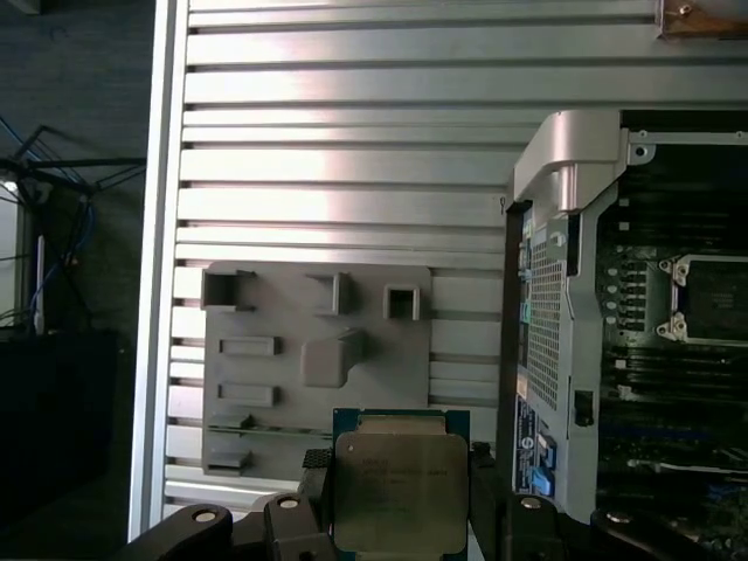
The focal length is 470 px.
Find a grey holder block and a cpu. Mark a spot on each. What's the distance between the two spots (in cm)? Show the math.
Grey holder block: at (316, 352), depth ≈ 29.9 cm
Cpu: at (392, 490), depth ≈ 14.7 cm
Gap in the image plane ≈ 4.8 cm
Depth gap = 29.9 − 14.7 = 15.2 cm
Distance = √(gap in the image plane² + depth gap²) = √(4.8² + 15.2²) = 15.9 cm
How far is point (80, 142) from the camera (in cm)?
142.2
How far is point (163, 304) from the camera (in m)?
0.468
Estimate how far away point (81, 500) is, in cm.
137.5
